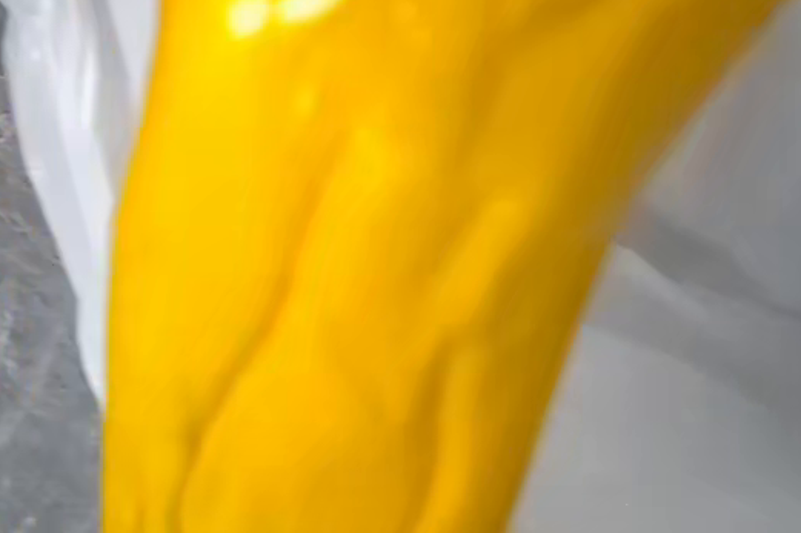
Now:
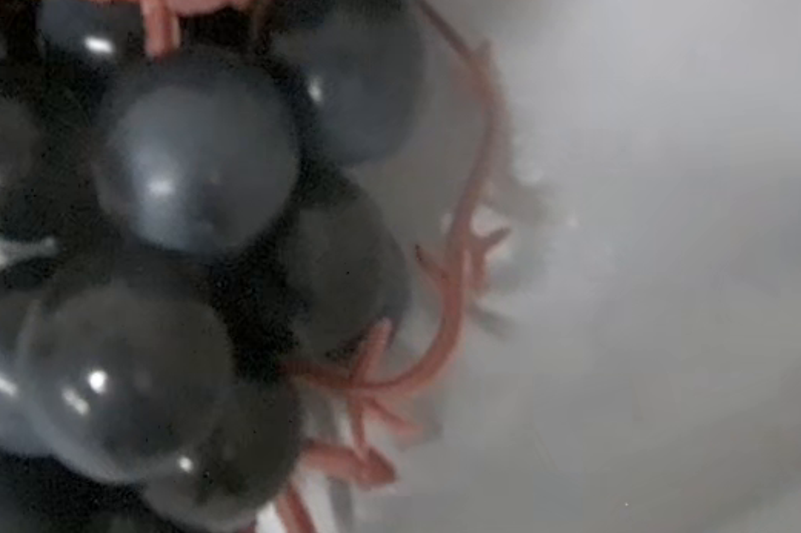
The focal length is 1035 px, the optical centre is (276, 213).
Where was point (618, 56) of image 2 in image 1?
out of view
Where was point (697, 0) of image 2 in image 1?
out of view
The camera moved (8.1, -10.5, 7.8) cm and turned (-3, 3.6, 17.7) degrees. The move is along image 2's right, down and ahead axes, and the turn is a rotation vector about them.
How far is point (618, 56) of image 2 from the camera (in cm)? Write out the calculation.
Match in image 1: out of view, so can't triangulate
Depth: about 12.0 cm
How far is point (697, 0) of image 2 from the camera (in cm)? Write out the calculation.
Match in image 1: out of view, so can't triangulate
Depth: about 11.7 cm
